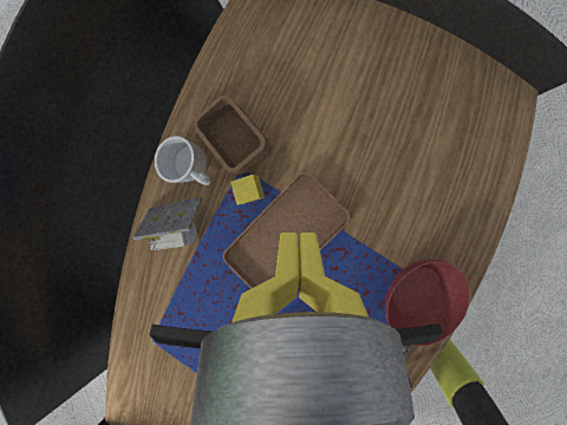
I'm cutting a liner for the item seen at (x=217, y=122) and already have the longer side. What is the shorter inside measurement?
About 6.3 cm.
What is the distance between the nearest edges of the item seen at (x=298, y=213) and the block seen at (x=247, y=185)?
About 1.6 cm.
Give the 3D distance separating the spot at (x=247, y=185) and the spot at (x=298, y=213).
About 9.4 cm.
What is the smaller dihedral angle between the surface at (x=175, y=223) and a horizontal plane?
About 54 degrees.
